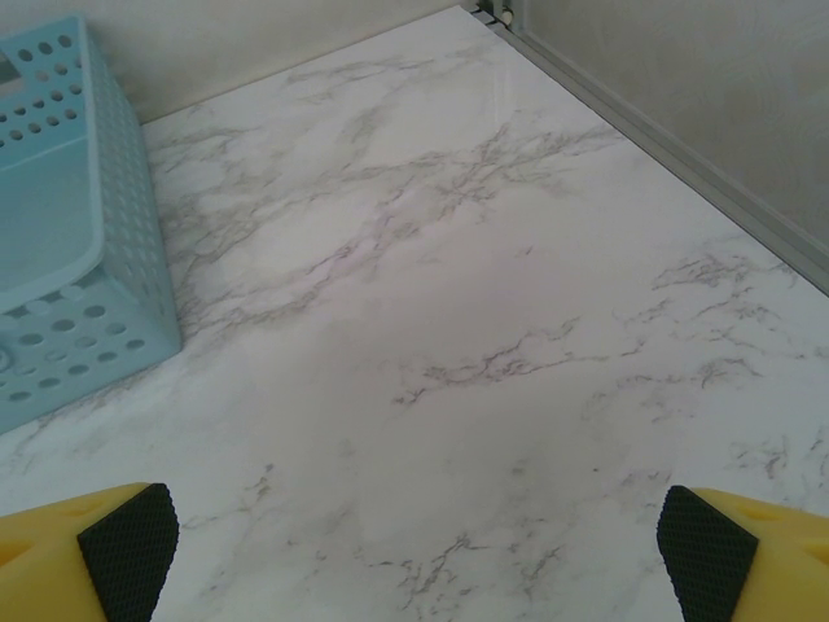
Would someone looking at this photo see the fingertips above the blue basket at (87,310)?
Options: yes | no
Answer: no
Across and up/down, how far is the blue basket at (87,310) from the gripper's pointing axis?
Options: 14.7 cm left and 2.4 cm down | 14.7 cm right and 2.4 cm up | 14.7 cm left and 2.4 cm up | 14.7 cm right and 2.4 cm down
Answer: 14.7 cm left and 2.4 cm down
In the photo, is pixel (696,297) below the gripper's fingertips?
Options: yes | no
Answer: no
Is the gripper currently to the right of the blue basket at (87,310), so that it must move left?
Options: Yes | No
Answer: Yes
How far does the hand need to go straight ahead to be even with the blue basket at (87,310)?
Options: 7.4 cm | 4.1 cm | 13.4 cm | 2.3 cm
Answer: 13.4 cm
